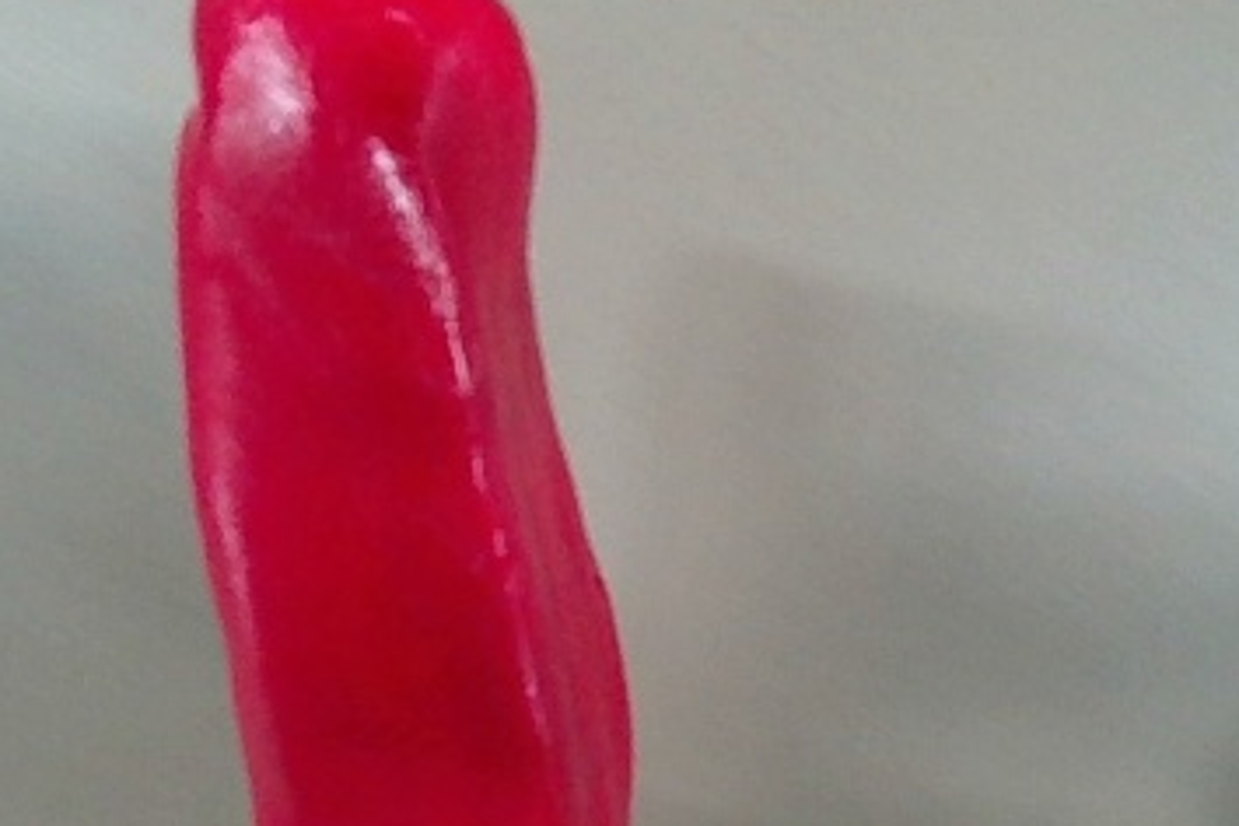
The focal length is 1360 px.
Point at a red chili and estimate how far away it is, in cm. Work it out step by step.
Pixel: (418, 631)
Endpoints: (221, 615), (601, 586)
Size in pixels = √((601 - 221)² + (615 - 586)²) = 381 px
Actual size ≈ 3.2 cm
Distance = focal length × actual size / size in pixels = 1360 × 3.2 / 381 = 11.4 cm
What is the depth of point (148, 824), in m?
0.236
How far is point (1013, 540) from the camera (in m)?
0.218
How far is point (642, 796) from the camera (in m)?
0.227
